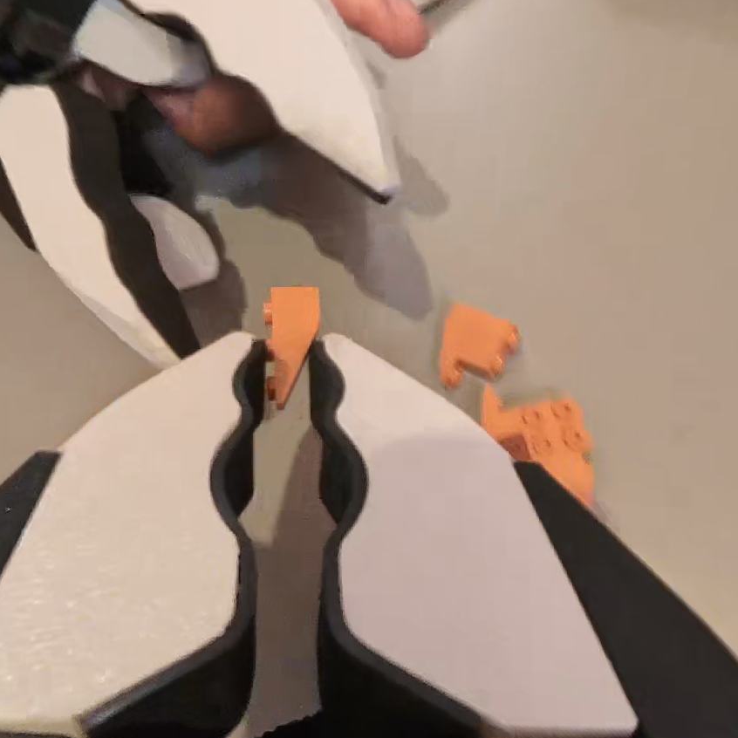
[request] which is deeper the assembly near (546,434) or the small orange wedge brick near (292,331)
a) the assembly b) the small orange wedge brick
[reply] a) the assembly
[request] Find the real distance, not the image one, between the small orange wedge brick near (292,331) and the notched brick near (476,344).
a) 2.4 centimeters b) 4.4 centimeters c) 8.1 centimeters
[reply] c) 8.1 centimeters
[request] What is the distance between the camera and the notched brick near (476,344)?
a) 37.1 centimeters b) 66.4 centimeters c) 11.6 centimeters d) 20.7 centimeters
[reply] d) 20.7 centimeters
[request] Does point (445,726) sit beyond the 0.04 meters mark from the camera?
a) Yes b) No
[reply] a) Yes
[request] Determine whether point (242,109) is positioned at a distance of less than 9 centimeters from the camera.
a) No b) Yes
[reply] a) No
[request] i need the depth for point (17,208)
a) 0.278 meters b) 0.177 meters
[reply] b) 0.177 meters
